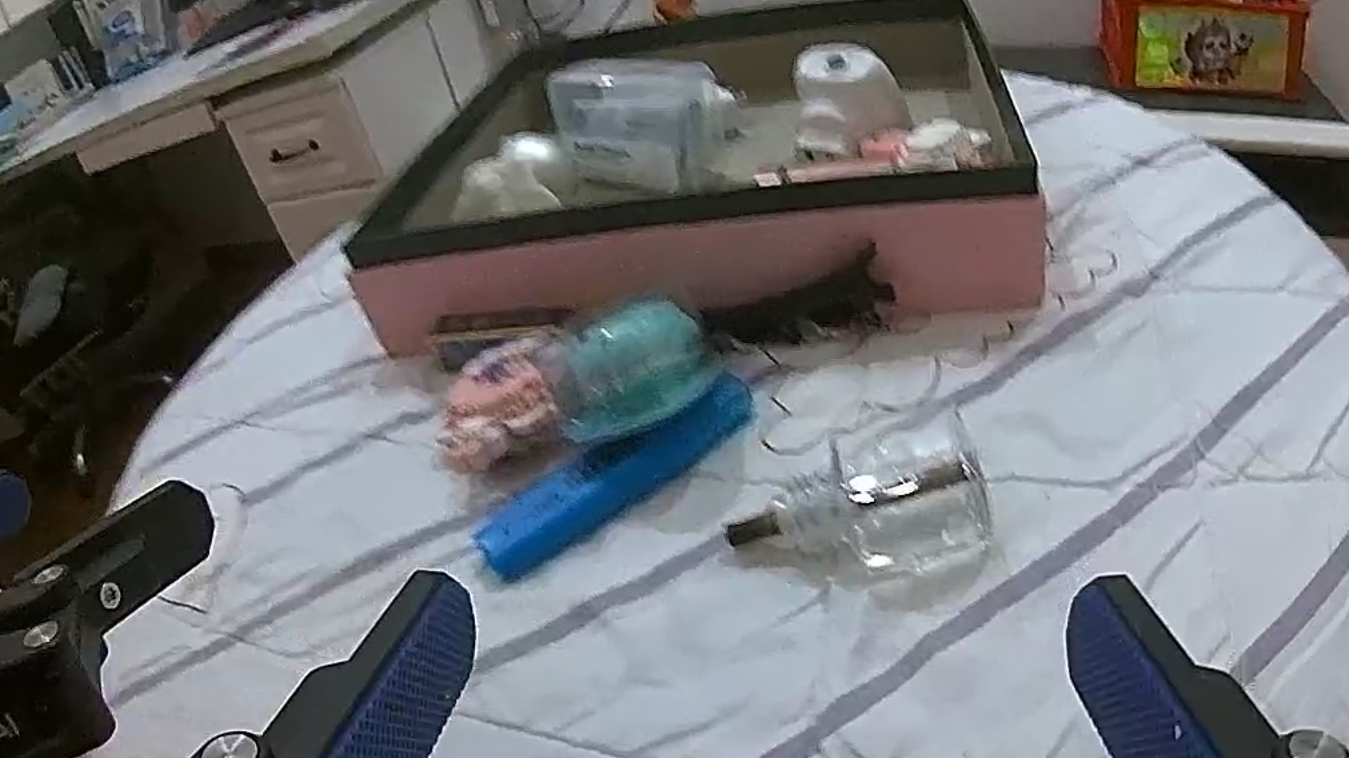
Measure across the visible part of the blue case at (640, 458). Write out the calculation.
Actual size ≈ 10.3 cm
Endpoints: (483, 559), (748, 390)
Apparent size = √((748 - 483)² + (559 - 390)²) = 314 px
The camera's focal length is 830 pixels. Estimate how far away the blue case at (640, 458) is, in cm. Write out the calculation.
Distance from the camera = focal length × actual size / apparent size = 830 × 10.3 / 314 = 27.2 cm
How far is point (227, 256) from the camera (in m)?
2.226
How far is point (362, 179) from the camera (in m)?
1.172
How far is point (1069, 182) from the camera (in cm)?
35.7
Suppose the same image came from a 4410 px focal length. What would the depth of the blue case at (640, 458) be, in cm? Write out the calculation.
Distance from the camera = focal length × actual size / apparent size = 4410 × 10.3 / 314 = 144.7 cm
